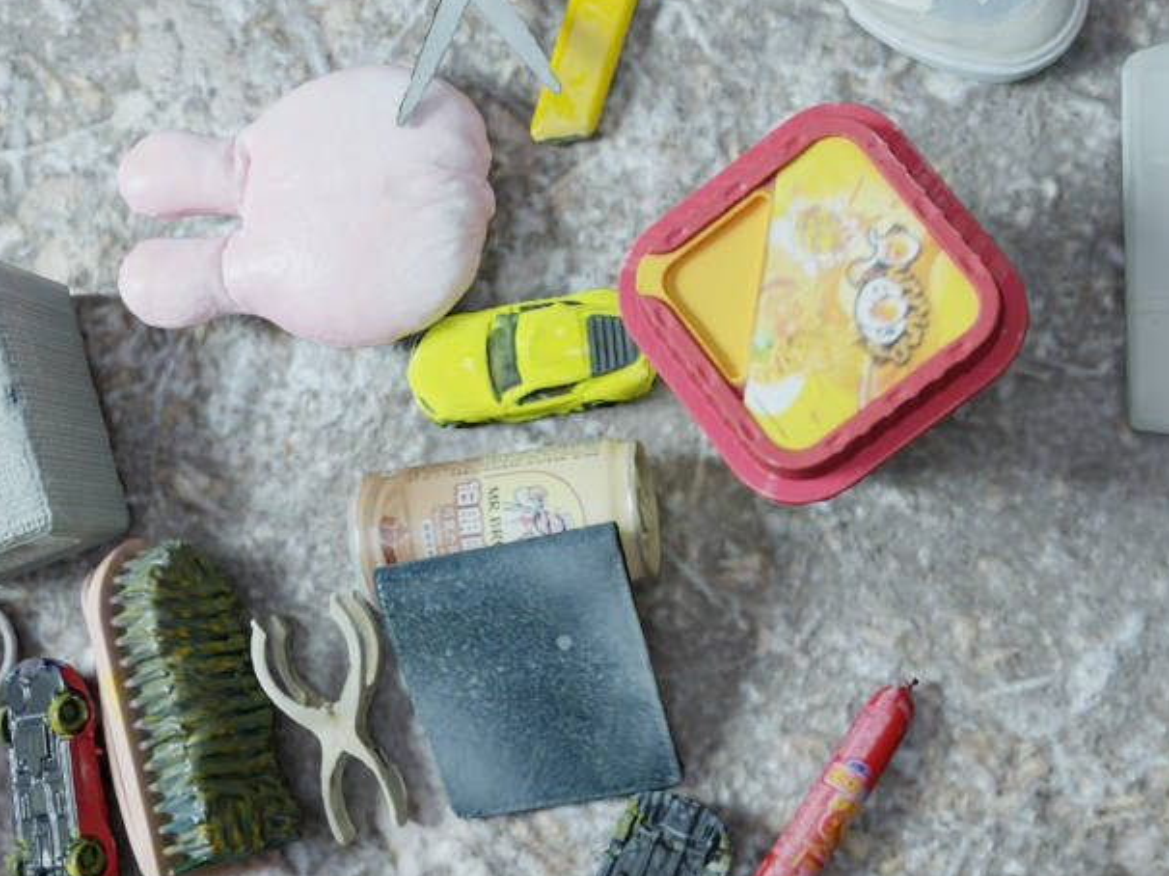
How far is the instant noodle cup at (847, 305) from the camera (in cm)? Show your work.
Opposite edges: (684, 406), (956, 195)
Physical size ≈ 12.6 cm
Apparent size = √((956 − 684)² + (406 − 195)²) = 344 px
Focal length ≈ 1770 px
Distance from the camera = focal length × physical size ÷ apparent size = 1770 × 12.6 ÷ 344 = 64.8 cm
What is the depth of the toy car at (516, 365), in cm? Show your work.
Opposite edges: (408, 382), (635, 343)
Physical size ≈ 9.4 cm
Apparent size = √((635 − 408)² + (382 − 343)²) = 230 px
Distance from the camera = focal length × physical size ÷ apparent size = 1770 × 9.4 ÷ 230 = 72.3 cm
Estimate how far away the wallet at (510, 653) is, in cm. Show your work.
Opposite edges: (496, 543), (567, 805)
Physical size ≈ 10.5 cm
Apparent size = √((567 − 496)² + (805 − 543)²) = 271 px
Distance from the camera = focal length × physical size ÷ apparent size = 1770 × 10.5 ÷ 271 = 68.6 cm
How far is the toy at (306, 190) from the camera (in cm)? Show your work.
Opposite edges: (122, 197), (495, 197)
Physical size ≈ 15.5 cm
Apparent size = 495 − 122 = 373 px
Distance from the camera = focal length × physical size ÷ apparent size = 1770 × 15.5 ÷ 373 = 73.6 cm
